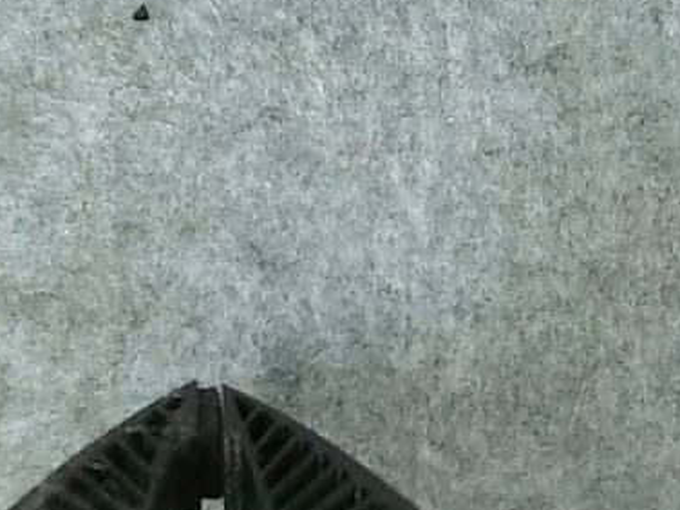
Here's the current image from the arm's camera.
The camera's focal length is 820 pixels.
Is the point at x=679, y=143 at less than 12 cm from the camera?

no

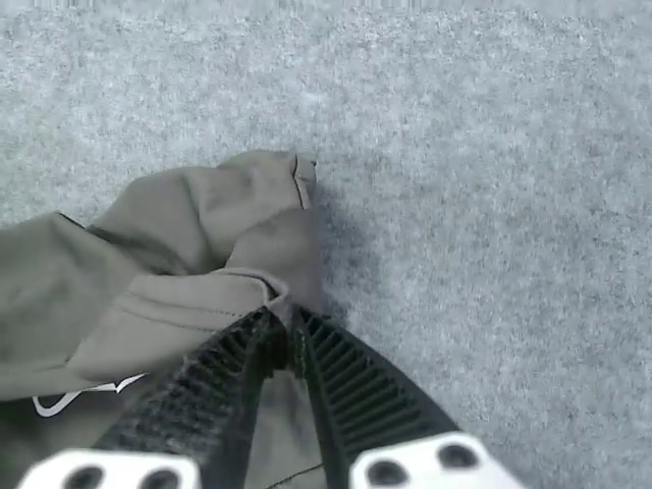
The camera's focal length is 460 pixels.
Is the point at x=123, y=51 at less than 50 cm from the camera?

yes

